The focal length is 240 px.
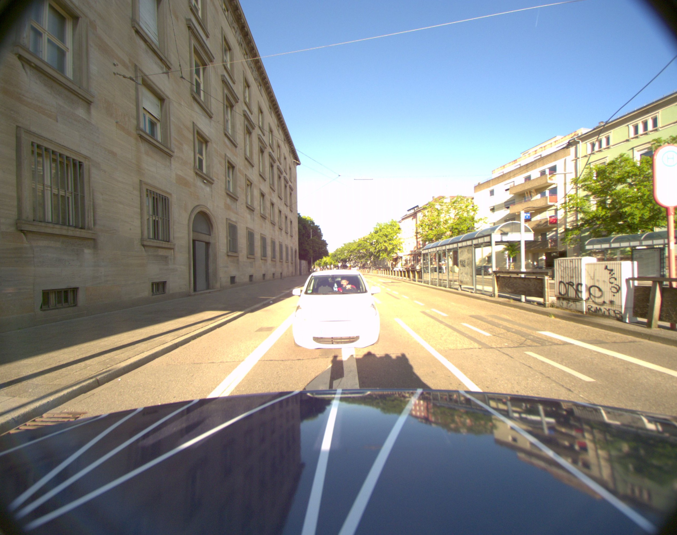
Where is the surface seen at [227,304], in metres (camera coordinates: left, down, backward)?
(4.96, 1.50, -10.50)

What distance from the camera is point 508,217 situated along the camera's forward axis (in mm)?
36808

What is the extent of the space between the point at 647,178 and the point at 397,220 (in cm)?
5010

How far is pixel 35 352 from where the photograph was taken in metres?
4.60

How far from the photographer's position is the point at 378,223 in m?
66.7

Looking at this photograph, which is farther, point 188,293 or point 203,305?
point 188,293

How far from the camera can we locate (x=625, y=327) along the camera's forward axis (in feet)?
17.1

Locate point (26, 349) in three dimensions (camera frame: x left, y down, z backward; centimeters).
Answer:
(621, 158, -471)

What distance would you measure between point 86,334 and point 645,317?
12.4 m

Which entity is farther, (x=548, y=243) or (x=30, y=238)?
(x=548, y=243)

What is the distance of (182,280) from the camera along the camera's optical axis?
36.6 feet

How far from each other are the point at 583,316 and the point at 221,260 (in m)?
16.3

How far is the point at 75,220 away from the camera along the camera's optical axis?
6740mm

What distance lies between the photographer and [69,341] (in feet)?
17.2

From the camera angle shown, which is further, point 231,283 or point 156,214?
point 231,283

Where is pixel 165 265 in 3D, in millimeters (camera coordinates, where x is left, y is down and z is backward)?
(7394, -200, -10062)

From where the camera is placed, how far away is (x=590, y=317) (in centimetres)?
586

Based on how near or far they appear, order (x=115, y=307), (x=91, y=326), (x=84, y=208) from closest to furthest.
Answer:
(x=91, y=326), (x=84, y=208), (x=115, y=307)

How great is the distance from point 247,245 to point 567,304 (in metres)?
18.6

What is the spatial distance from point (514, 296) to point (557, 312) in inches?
61.1

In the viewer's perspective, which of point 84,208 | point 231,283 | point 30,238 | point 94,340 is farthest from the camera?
point 231,283

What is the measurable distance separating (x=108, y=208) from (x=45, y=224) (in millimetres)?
1673

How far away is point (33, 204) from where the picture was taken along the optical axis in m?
5.75
